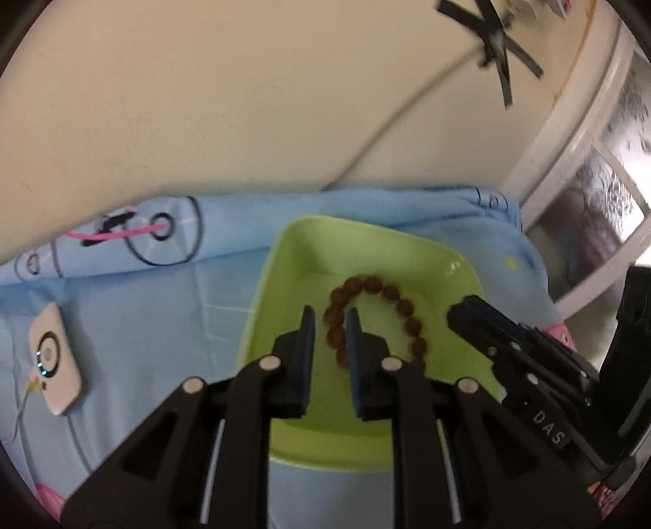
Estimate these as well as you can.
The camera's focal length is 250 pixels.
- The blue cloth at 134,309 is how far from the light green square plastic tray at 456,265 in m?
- 0.28 m
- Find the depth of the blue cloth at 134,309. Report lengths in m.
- 0.15 m
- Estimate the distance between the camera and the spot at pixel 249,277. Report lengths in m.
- 0.20 m
